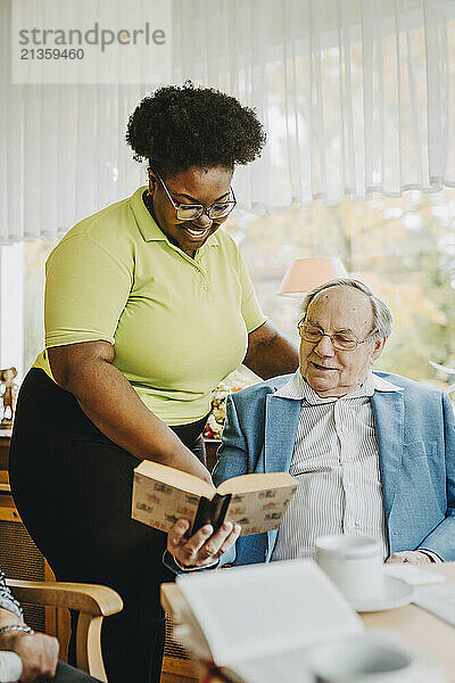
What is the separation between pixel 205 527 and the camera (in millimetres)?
1329

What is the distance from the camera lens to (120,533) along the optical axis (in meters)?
1.61

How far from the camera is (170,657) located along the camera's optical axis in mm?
2316

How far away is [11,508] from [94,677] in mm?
1341

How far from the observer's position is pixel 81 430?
5.29ft

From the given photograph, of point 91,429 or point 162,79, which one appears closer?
point 91,429

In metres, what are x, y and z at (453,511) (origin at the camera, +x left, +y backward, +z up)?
(-0.50, -1.68, -0.38)

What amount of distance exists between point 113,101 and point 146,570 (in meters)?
2.18

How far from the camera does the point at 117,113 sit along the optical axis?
10.4ft

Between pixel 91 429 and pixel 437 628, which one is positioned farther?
pixel 91 429

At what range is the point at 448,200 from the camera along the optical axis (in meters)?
3.70

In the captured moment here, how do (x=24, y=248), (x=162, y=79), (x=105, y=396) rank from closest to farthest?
1. (x=105, y=396)
2. (x=162, y=79)
3. (x=24, y=248)

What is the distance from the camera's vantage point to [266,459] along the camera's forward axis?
1.74 meters

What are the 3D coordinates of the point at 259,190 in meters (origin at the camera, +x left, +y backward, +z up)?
(-0.12, -2.90, 0.57)

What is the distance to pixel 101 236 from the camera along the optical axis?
1578 millimetres

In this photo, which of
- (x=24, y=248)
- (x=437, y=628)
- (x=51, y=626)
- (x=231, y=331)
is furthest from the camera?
(x=24, y=248)

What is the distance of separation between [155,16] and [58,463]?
2178 millimetres

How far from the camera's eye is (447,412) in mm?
1744

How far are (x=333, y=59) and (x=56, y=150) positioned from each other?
127 cm

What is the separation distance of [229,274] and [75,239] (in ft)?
1.31

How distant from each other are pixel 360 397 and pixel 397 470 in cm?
21

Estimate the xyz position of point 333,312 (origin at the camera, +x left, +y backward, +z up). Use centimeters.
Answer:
(-25, -180, 7)

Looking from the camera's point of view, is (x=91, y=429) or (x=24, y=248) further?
(x=24, y=248)
